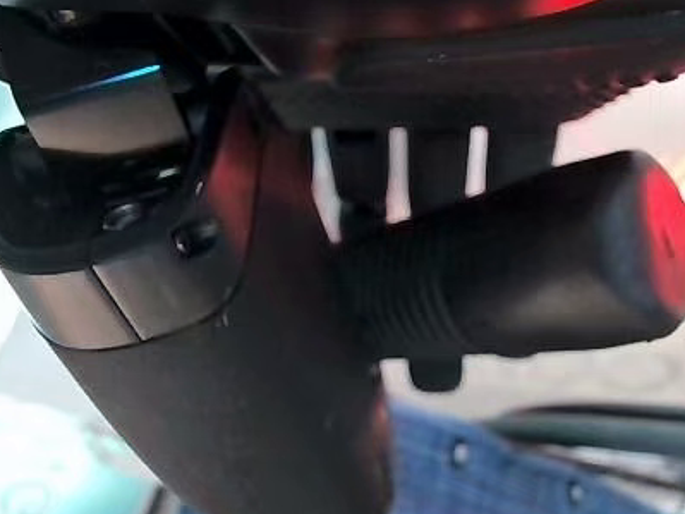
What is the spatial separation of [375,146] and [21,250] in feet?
0.25

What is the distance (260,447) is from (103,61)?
0.05 metres

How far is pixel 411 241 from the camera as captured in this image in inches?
3.26

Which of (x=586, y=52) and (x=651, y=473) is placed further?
(x=651, y=473)

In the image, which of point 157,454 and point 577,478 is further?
point 577,478

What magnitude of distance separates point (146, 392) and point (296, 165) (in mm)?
35

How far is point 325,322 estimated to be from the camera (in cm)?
7.3

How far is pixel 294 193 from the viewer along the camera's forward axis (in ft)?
0.23

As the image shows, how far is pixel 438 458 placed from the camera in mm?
246

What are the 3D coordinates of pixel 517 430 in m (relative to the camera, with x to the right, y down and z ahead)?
(0.121, 0.120, 0.342)

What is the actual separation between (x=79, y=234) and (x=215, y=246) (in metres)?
0.01

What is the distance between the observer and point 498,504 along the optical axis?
26.1 centimetres

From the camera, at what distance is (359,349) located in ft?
0.26

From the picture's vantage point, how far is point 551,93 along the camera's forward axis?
0.06 m

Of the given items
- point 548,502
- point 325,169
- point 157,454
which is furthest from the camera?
point 548,502

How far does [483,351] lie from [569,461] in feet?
0.96

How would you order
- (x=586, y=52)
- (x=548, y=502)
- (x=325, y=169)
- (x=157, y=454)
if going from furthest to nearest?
(x=548, y=502) > (x=325, y=169) > (x=157, y=454) > (x=586, y=52)

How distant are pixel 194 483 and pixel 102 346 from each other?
0.095 feet

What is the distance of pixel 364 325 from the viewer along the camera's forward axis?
8.2 cm

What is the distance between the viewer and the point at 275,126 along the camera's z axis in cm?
6.8

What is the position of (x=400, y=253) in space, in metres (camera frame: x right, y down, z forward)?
(0.009, -0.001, 0.082)

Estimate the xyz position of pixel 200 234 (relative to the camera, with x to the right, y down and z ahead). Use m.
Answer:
(-0.015, -0.002, 0.056)

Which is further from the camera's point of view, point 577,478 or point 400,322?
point 577,478
